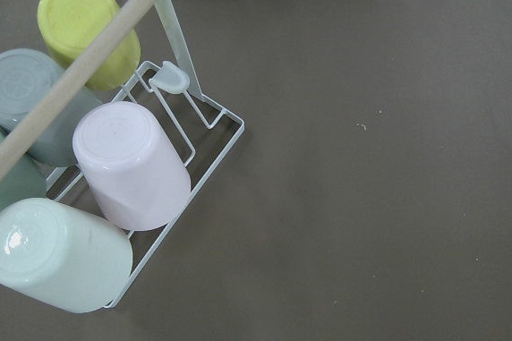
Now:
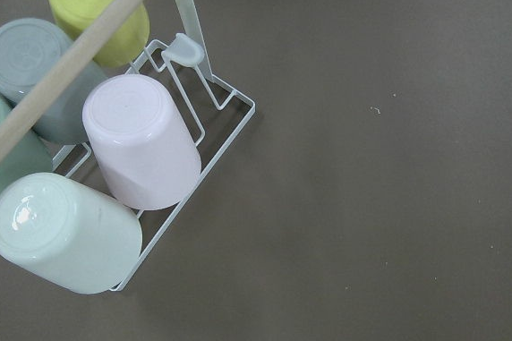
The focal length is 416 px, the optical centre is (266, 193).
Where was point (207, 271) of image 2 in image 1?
[198, 287]
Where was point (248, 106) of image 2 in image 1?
[237, 124]
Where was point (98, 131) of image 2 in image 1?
[88, 157]
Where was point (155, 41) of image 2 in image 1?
[146, 62]
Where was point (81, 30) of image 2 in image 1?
[71, 59]
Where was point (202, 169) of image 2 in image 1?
[193, 186]
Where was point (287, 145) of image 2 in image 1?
[276, 162]
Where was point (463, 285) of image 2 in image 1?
[449, 297]
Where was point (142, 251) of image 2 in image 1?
[134, 268]
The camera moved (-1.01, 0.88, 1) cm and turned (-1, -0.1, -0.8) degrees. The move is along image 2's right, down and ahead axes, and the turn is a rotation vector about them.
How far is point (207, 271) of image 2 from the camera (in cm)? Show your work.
Match in image 1: (198, 287)
Lens distortion: small
With the camera's turn undone = (198, 287) rotated by (1, 0.1, 0.8) degrees = (198, 278)
Shift in x = 198 - 207 = -9 px, too small to triangulate
Depth by eye: about 39.1 cm
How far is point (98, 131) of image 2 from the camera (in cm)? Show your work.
Match in image 1: (88, 157)
Lens distortion: small
With the camera's turn undone = (88, 157) rotated by (1, 0.1, 0.8) degrees = (89, 147)
Shift in y = 147 - 131 = 16 px
Pixels from centre = 147 - 193 = -46 px
Depth = (focal length * move down - pixels from centre * move ahead) / shift = (416 * 0.88 - (-46) * 1) / 16 = (366.08 - (-46)) / 16 = 412.08 / 16 = 25.8 cm
